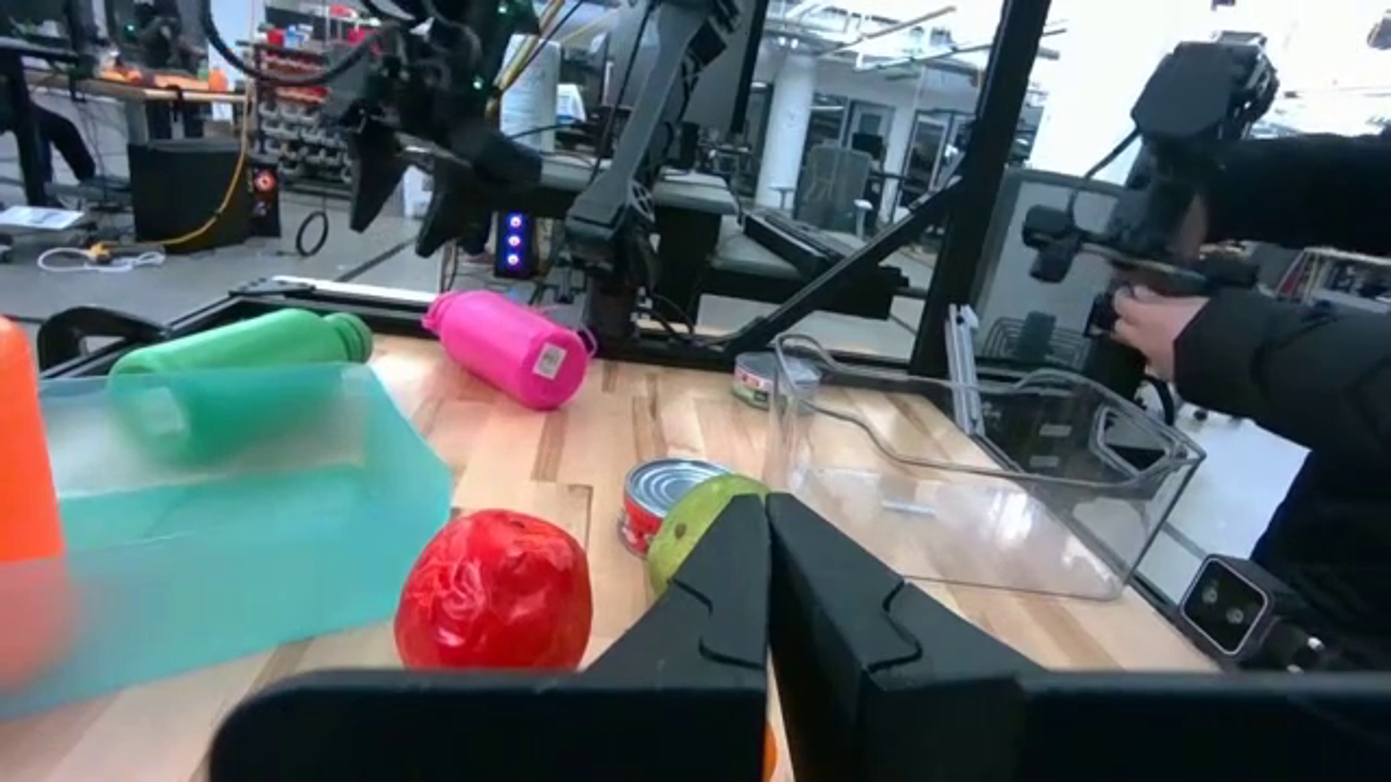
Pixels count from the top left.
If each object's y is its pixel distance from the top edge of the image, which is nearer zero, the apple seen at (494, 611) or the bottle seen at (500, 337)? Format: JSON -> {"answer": "the bottle"}
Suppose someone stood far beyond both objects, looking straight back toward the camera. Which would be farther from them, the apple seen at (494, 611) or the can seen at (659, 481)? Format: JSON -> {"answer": "the apple"}
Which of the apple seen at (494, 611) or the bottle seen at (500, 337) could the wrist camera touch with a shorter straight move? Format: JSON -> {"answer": "the apple"}
